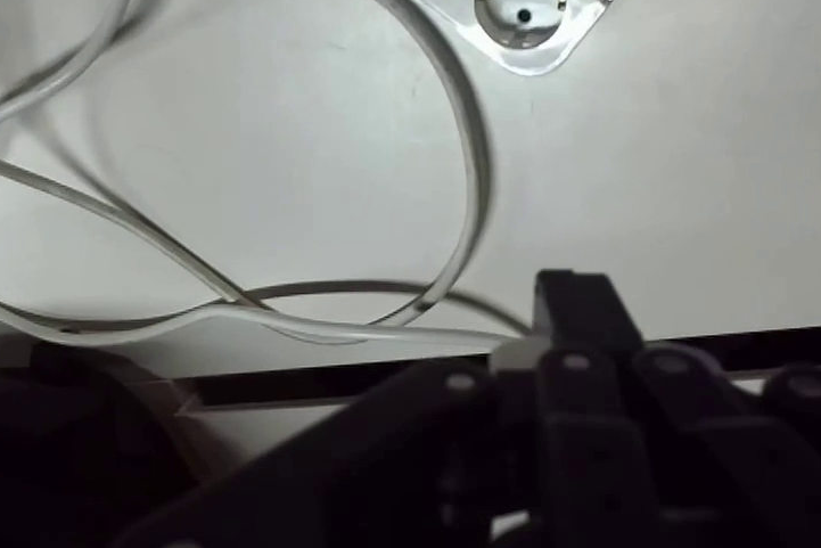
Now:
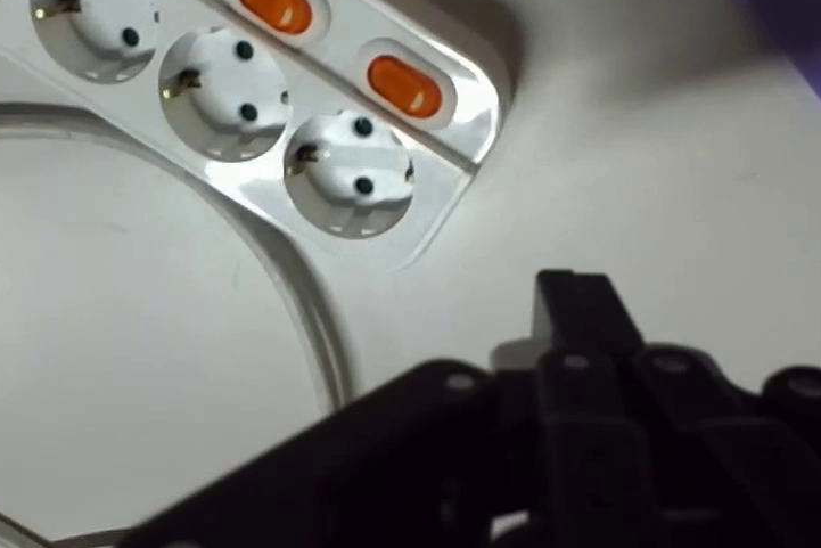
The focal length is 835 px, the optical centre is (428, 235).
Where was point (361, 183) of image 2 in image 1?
[522, 14]
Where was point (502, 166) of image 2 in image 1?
[626, 4]
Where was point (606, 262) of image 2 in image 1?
[690, 87]
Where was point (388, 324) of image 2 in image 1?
[524, 118]
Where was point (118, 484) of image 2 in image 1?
[304, 246]
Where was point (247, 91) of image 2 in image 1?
out of view
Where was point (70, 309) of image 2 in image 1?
[288, 106]
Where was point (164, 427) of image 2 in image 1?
[345, 202]
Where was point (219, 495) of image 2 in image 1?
on the gripper
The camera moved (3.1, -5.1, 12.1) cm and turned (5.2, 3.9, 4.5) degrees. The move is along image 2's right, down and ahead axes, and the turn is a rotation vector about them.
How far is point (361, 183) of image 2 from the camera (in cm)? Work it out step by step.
Match in image 1: (522, 14)
Lens distortion: small
Corrected for the turn = (522, 14) rotated by (-5.2, -3.9, -4.5) degrees = (449, 90)
Shift in y = 90 - 183 = -93 px
Pixels from centre = 90 - 235 = -145 px
Depth = (focal length * move down - pixels from centre * move ahead) / shift = (835 * (-5.1) - (-145) * 12.1) / (-93) = (-4258.5 - (-1754.5)) / (-93) = -2504 / (-93) = 26.9 cm
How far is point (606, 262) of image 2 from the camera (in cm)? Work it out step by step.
Match in image 1: (690, 87)
Lens distortion: small
Corrected for the turn = (690, 87) rotated by (-5.2, -3.9, -4.5) degrees = (617, 149)
Shift in y = 149 - 262 = -113 px
Pixels from centre = 149 - 235 = -86 px
Depth = (focal length * move down - pixels from centre * move ahead) / shift = (835 * (-5.1) - (-86) * 12.1) / (-113) = (-4258.5 - (-1040.6)) / (-113) = -3217.9 / (-113) = 28.5 cm
